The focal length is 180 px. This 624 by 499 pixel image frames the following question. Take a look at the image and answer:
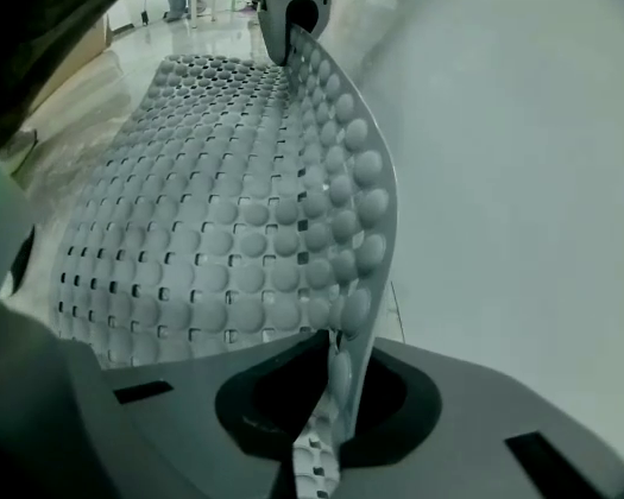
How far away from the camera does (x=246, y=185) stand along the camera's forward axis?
154 mm

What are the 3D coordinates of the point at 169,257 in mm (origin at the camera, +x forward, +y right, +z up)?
(138, -125, -7)

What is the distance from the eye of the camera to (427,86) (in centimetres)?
9.9

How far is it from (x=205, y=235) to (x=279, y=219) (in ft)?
0.216

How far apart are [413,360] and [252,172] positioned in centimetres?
18.3

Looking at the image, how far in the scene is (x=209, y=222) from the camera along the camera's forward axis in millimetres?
146

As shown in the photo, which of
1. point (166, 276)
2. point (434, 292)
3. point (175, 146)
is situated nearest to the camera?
point (434, 292)

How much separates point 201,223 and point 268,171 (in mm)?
76

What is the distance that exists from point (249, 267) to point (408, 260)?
0.126 meters

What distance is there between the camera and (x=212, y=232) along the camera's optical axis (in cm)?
14.4

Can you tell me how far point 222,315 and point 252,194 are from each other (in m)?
0.103

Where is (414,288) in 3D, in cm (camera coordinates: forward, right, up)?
(12.4, 7.8, -3.1)

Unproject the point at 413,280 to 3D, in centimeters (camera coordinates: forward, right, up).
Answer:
(12.5, 7.8, -2.5)

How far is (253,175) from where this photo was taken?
15.7cm

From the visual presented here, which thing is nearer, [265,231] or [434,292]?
[434,292]

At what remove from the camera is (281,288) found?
136 millimetres

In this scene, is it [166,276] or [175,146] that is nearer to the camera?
[166,276]

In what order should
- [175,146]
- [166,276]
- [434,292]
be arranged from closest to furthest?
[434,292] → [166,276] → [175,146]

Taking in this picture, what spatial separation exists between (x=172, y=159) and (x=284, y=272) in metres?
0.175

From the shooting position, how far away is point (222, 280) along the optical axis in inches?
5.33

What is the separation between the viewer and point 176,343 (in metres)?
0.121

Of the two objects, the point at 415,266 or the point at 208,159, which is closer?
the point at 415,266

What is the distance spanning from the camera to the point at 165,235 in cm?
14.2
